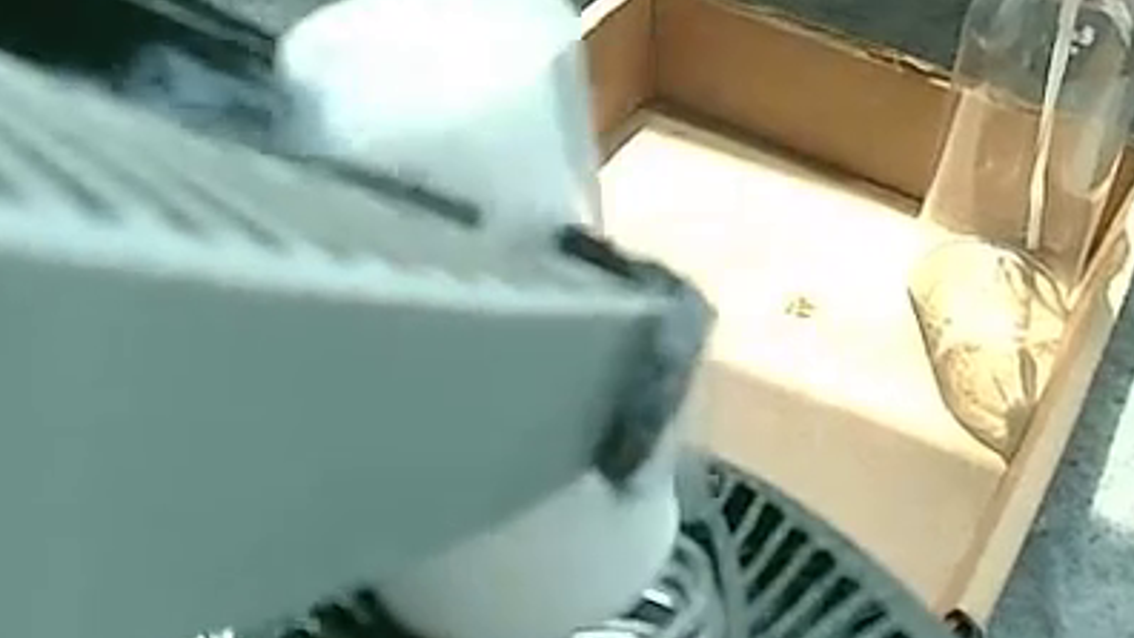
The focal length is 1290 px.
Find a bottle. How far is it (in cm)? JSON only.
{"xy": [1058, 38], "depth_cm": 27.1}
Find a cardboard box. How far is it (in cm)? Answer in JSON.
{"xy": [771, 144], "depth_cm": 37.1}
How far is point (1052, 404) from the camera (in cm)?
26.2
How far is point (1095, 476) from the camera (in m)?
0.295
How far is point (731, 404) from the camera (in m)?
0.299
